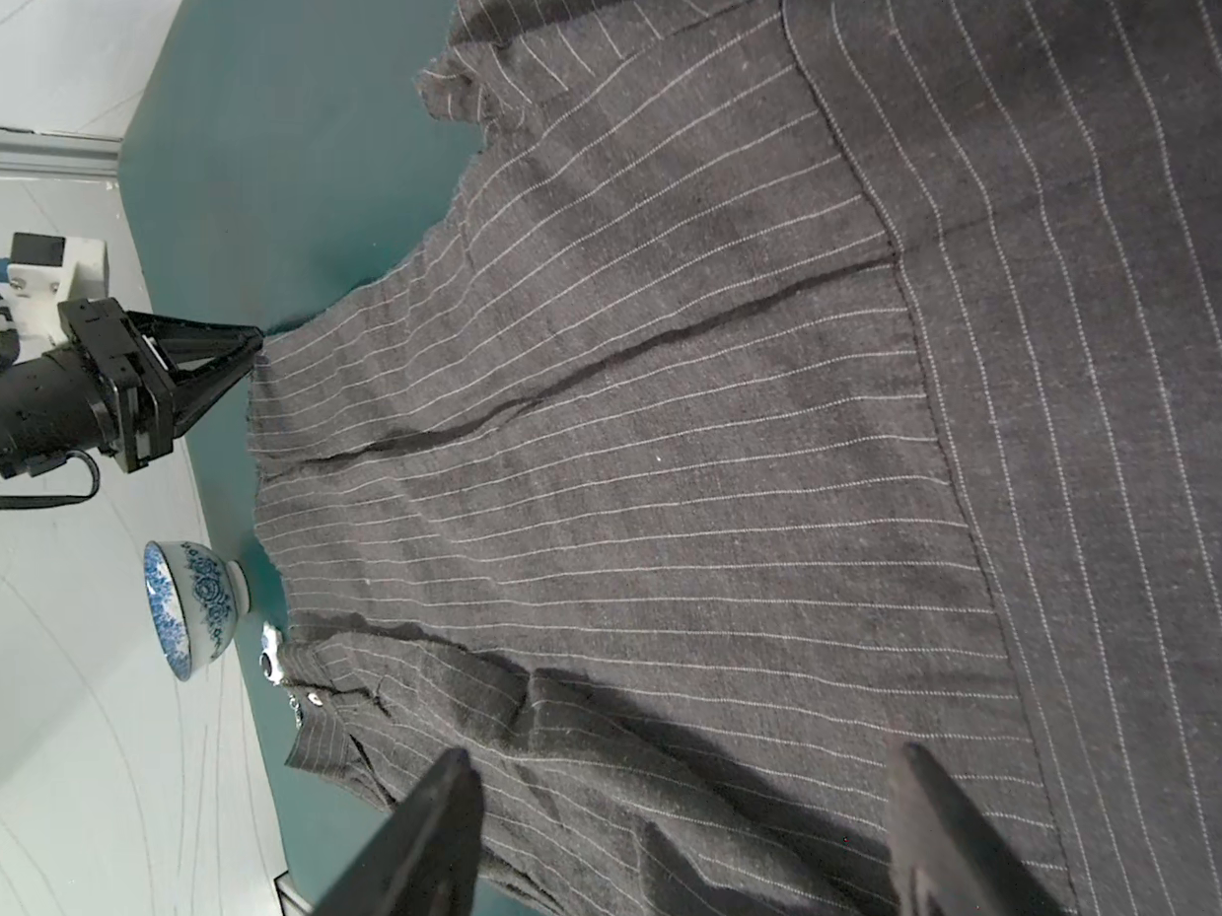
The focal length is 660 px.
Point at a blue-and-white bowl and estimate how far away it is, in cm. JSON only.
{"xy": [192, 601], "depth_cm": 57.2}
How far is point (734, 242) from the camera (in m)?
0.213
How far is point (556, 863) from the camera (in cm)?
33.1
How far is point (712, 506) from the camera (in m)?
0.238
